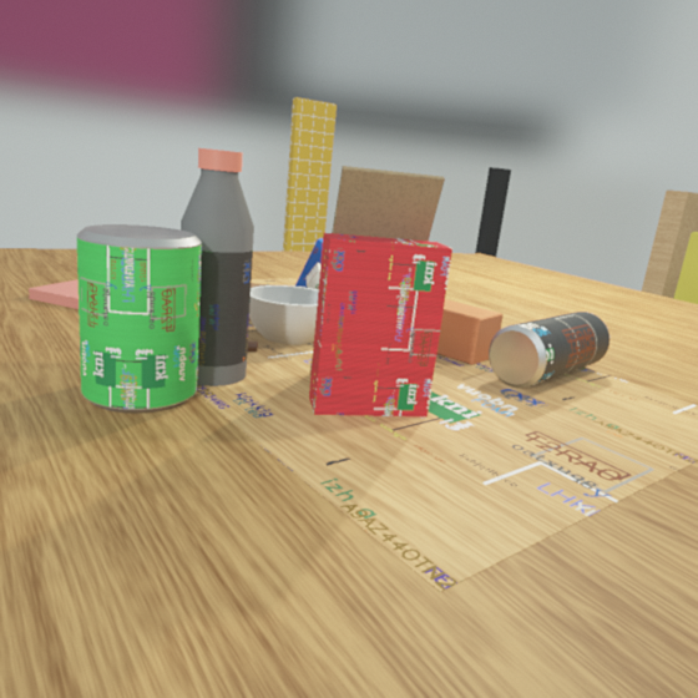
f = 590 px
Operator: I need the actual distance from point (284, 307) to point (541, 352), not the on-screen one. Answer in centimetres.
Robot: 22.0 cm
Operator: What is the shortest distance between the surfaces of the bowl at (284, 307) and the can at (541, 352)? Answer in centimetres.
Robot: 14.6 cm
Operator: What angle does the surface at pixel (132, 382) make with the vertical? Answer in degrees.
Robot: 0 deg
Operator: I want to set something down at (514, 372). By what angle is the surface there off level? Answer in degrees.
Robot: 90 deg
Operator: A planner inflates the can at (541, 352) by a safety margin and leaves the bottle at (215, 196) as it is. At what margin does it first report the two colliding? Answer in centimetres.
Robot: 20.4 cm
